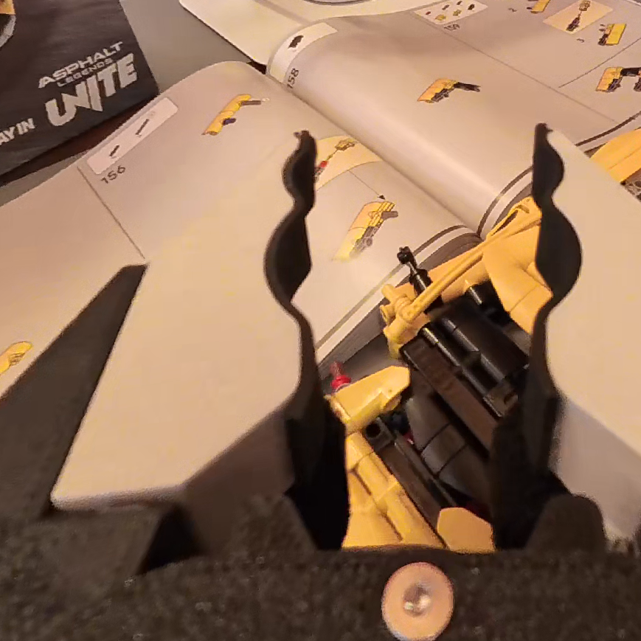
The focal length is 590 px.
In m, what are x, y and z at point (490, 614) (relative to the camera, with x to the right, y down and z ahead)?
(0.015, 0.023, 0.054)

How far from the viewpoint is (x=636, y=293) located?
0.264 feet

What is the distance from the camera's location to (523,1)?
388 millimetres

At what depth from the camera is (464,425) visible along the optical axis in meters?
0.18

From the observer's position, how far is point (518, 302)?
174 millimetres

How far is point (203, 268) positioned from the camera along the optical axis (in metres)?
0.10

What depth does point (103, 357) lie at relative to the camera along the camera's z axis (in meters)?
0.09

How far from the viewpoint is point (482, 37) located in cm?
36.2

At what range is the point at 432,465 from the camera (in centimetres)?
18.1

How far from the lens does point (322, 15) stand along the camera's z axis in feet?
1.34
